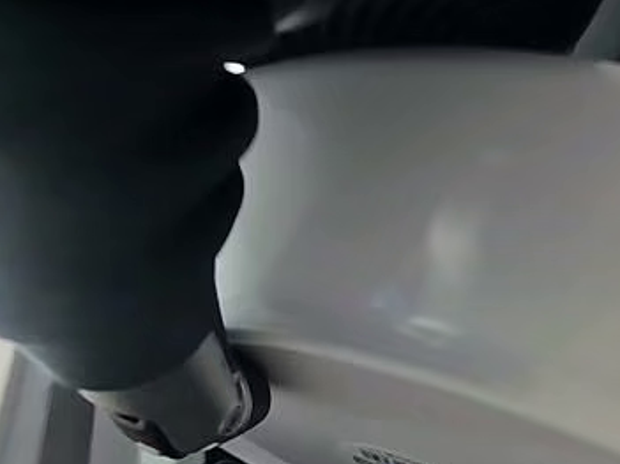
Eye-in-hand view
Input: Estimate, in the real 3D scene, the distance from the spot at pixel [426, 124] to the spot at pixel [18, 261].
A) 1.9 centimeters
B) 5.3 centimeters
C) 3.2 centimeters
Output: B
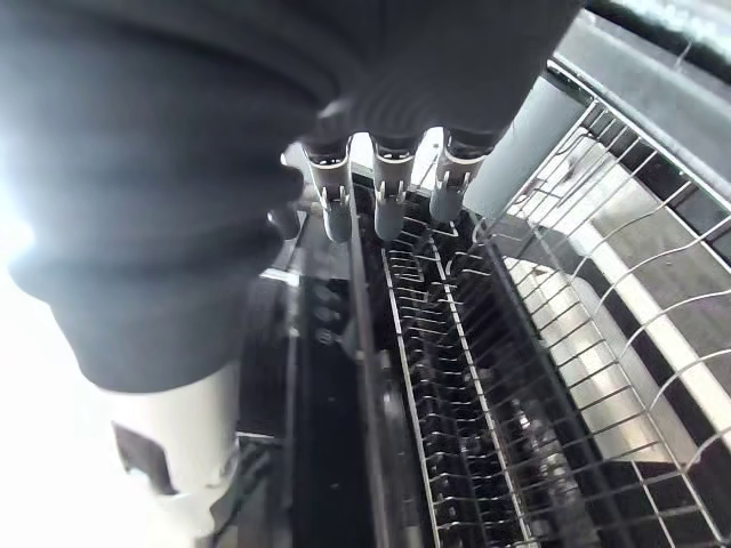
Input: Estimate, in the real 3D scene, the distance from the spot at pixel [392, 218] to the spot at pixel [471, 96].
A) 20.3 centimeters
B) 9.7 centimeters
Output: B
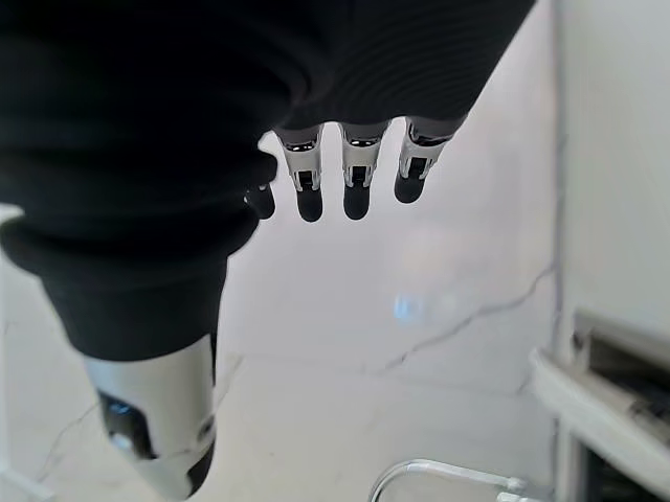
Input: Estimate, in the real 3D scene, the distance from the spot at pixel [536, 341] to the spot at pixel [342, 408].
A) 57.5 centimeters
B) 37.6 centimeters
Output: B
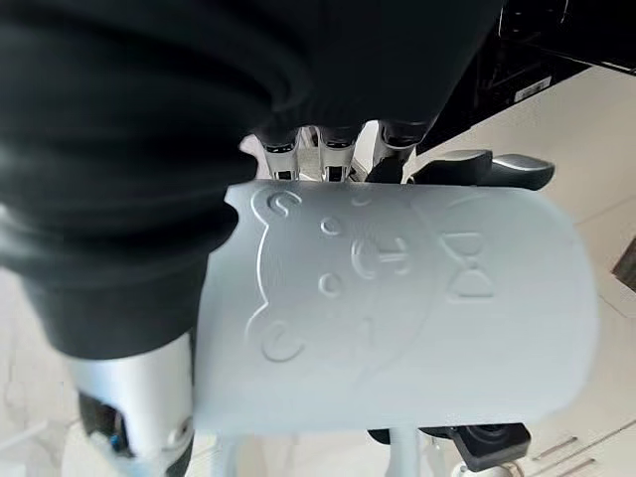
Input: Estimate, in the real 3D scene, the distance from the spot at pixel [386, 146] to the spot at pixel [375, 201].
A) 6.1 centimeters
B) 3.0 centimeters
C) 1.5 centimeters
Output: B
